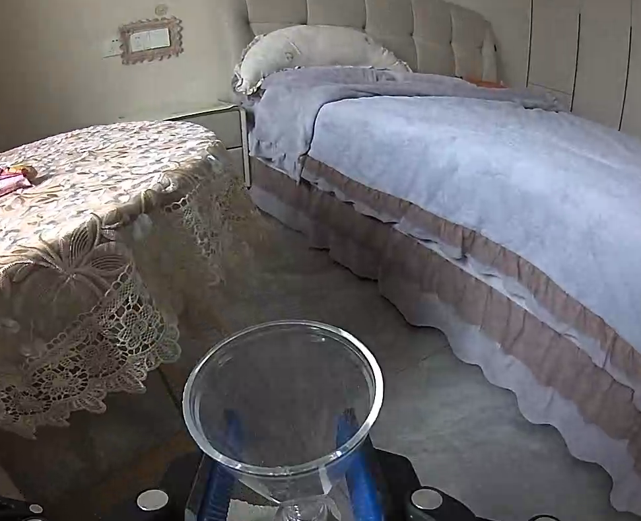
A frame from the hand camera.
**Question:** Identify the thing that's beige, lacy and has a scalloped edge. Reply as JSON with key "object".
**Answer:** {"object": "tablecloth"}

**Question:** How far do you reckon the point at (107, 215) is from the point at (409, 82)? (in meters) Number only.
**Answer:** 1.514

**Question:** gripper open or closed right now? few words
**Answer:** Partly open, around a clear cup

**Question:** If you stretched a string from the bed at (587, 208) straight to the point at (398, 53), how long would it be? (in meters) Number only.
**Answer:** 1.752

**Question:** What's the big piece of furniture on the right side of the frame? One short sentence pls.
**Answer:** It's a bed with a padded headboard.

